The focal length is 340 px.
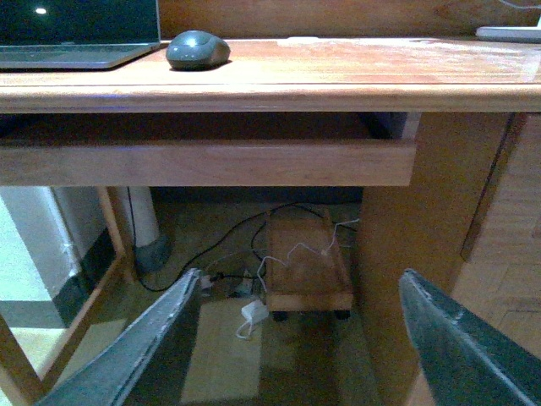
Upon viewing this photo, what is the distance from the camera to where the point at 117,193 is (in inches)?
39.05

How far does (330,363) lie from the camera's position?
879mm

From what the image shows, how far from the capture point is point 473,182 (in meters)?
0.415

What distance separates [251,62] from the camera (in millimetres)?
441

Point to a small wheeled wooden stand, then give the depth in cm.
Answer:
[308,263], 109.3 cm

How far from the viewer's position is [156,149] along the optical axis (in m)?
0.348

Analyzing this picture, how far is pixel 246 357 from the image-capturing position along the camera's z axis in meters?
0.900

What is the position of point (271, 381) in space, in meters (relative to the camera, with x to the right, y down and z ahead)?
(0.002, 0.442, 0.850)

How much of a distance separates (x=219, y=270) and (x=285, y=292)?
0.943 feet

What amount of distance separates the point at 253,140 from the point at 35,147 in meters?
0.230

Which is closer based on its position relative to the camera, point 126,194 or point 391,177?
point 391,177

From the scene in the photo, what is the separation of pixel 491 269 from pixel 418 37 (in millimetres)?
534

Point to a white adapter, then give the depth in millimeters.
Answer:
[252,312], 996 millimeters

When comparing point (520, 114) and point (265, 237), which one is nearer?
point (520, 114)

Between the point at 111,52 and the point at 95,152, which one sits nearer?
the point at 95,152

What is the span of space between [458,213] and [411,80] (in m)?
0.214

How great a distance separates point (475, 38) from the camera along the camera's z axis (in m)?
0.674

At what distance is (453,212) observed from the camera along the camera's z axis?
1.521 ft

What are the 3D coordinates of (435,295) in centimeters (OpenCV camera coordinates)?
(4.2, 2.3, 8.6)

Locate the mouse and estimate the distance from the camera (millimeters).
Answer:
(199, 50), 378 millimeters
